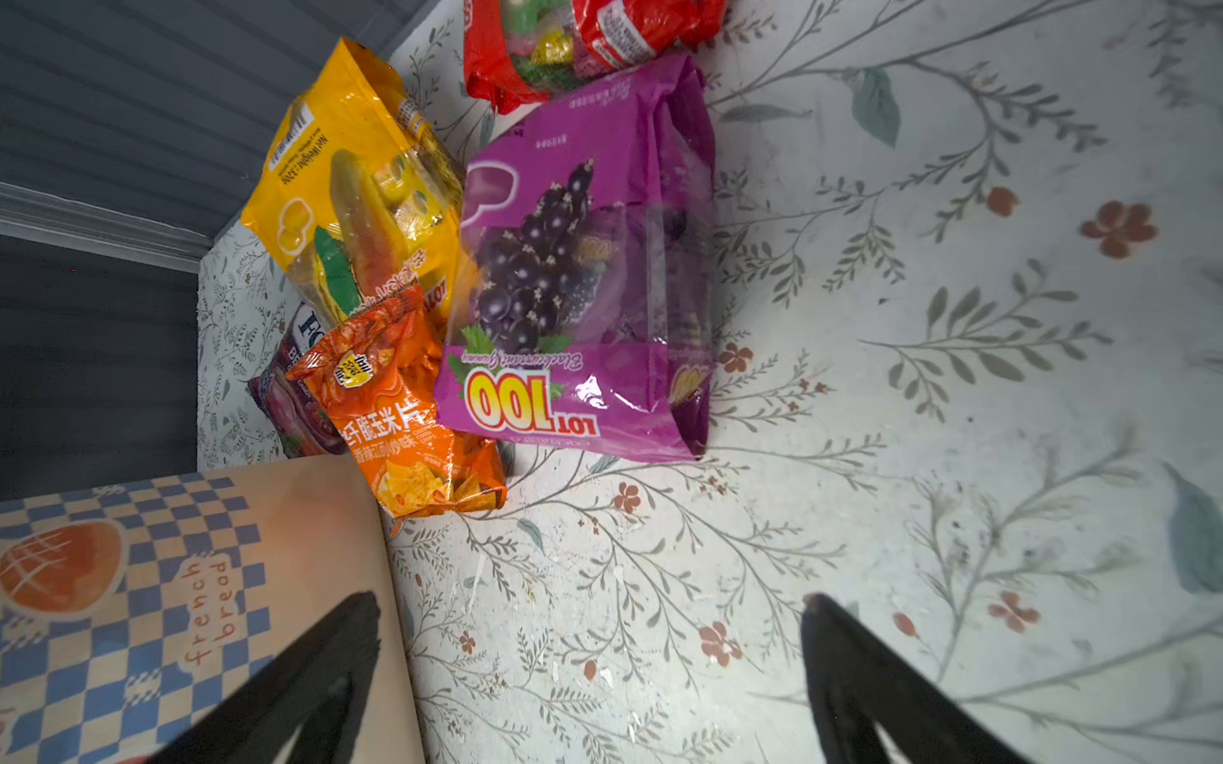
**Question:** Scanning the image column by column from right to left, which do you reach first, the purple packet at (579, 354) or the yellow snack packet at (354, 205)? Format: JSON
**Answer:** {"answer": "the purple packet"}

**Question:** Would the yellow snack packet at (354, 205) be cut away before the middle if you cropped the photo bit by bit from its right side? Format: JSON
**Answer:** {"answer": "no"}

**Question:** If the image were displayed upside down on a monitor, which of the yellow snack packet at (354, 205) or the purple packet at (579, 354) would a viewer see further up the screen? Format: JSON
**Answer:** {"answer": "the purple packet"}

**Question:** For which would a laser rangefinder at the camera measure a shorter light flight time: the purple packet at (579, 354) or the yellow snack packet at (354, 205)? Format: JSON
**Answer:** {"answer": "the purple packet"}

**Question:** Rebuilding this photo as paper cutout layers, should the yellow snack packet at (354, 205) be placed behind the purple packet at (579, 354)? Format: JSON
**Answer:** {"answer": "yes"}

